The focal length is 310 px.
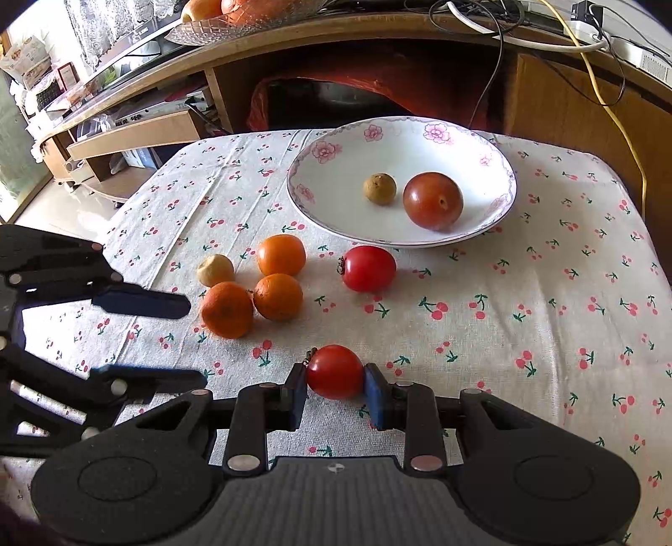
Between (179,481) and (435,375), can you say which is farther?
(435,375)

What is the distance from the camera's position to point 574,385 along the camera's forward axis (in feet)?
0.452

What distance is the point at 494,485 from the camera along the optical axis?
44 mm

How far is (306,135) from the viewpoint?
32.4cm

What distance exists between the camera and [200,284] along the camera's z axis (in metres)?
0.227

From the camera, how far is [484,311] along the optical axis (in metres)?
0.179

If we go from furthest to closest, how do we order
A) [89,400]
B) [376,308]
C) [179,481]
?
[376,308] → [89,400] → [179,481]

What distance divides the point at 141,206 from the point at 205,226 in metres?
0.126

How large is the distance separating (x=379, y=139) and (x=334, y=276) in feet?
0.532

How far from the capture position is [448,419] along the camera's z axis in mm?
87

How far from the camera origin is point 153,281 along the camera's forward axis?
9.22 inches

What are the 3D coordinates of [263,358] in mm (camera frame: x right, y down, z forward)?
(-46, 39, 184)

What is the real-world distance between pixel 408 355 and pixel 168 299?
0.144m

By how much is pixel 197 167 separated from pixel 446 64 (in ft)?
1.312

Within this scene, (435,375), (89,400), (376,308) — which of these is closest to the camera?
(89,400)

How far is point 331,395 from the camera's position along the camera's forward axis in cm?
14.0

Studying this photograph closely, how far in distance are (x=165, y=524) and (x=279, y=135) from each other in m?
0.379

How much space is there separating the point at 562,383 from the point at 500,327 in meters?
0.054

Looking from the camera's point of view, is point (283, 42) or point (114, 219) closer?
point (283, 42)

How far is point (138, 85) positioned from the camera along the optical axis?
0.332m

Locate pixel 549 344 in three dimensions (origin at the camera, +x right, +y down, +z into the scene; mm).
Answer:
(128, 30, 157)

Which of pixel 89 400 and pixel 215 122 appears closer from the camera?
pixel 89 400

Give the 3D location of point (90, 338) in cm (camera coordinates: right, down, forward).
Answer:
(-21.6, 3.8, 20.7)
